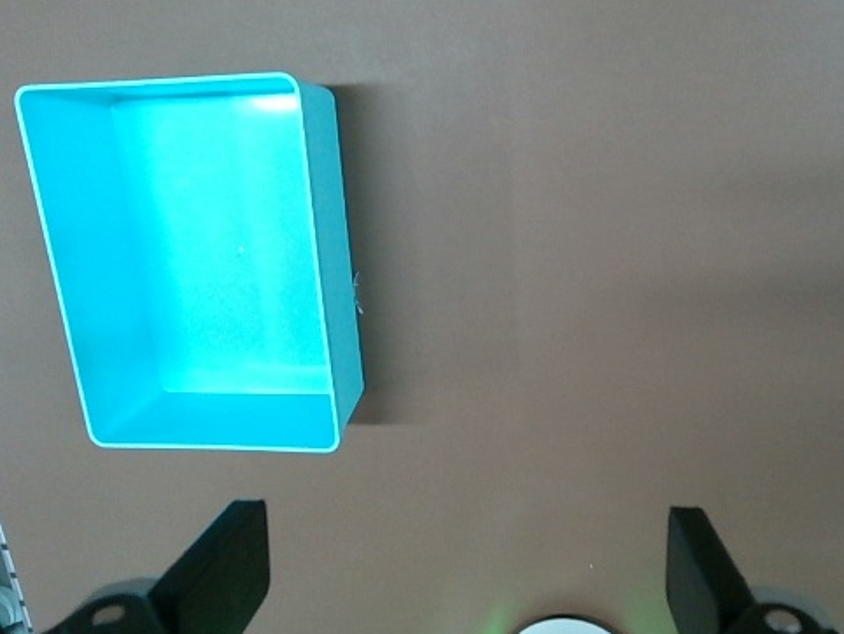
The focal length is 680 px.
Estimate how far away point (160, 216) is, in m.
0.66
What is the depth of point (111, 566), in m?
0.78
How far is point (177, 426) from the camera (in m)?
0.64
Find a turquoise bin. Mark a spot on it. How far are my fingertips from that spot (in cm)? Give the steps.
Where the fingertips would meet: pixel (468, 544), depth ≈ 16.4 cm
Turquoise bin: pixel (188, 193), depth ≈ 65.3 cm
Forward = object depth - fingertip depth = 65.3 - 16.4 = 48.9 cm
Right of the fingertips ≈ -30.2 cm
Down from the fingertips ≈ -15.3 cm
Distance = √(forward² + right² + down²) = √(48.9² + (-30.2)² + (-15.3)²) = 59.5 cm
